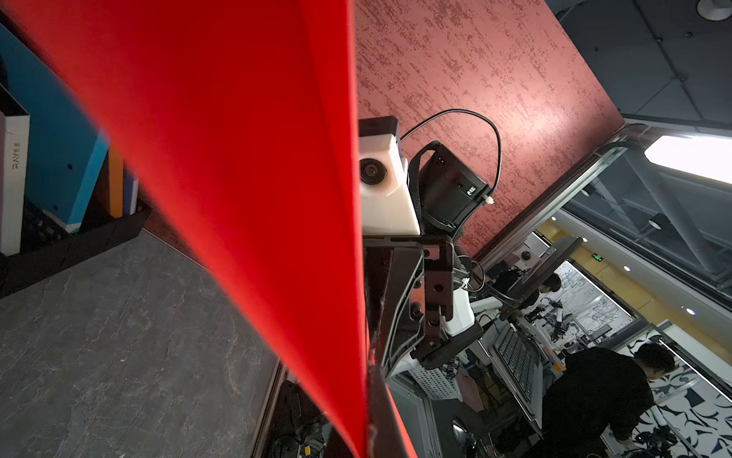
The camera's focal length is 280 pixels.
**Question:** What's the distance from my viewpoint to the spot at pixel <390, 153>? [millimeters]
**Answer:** Around 165 mm

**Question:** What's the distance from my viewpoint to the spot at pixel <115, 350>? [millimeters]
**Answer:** Around 484 mm

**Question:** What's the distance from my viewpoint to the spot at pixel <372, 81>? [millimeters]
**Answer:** Around 600 mm

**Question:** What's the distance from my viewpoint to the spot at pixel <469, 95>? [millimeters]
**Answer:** Around 612 mm

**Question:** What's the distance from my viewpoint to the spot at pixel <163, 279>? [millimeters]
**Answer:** Around 631 mm

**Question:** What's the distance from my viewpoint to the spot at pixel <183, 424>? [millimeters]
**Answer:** Around 484 mm

